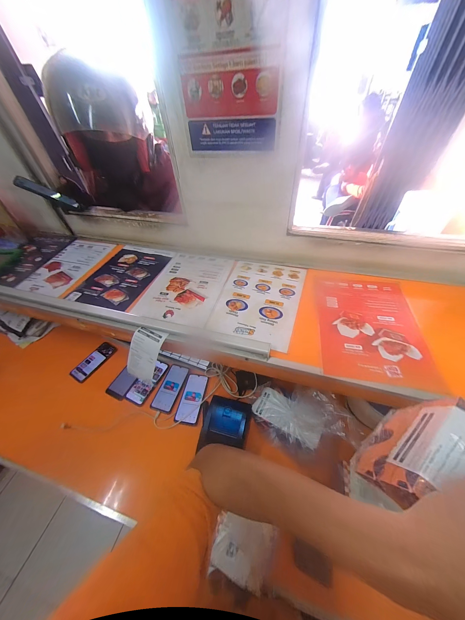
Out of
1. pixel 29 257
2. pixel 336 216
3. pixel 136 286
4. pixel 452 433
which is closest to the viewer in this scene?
pixel 452 433

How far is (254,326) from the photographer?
1.659 ft

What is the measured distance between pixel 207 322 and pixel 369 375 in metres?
0.354

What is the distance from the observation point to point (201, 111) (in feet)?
1.554

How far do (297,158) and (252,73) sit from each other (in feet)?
0.568

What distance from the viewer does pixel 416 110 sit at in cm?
154.8

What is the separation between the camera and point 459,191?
4.620 feet

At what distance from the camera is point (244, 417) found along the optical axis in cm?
61.3

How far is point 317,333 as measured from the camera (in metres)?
0.478

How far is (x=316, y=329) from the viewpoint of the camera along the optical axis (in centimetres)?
48.6

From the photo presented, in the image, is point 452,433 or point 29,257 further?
point 29,257

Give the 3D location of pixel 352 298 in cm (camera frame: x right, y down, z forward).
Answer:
(30.4, -2.8, 54.1)

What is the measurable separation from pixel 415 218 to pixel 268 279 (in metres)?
1.769

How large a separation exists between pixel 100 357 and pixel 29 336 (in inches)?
18.02

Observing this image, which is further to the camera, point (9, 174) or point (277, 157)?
point (9, 174)

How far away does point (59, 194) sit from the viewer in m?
0.730

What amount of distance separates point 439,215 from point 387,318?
1.620 meters

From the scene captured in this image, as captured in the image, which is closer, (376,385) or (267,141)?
(376,385)

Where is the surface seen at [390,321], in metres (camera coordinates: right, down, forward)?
(0.359, 0.027, 0.487)

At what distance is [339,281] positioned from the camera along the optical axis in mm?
583

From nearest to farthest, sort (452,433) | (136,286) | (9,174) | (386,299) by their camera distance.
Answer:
1. (452,433)
2. (386,299)
3. (136,286)
4. (9,174)

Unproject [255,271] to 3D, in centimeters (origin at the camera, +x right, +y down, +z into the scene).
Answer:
(6.9, -11.4, 63.6)

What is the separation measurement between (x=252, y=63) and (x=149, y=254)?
54.3cm
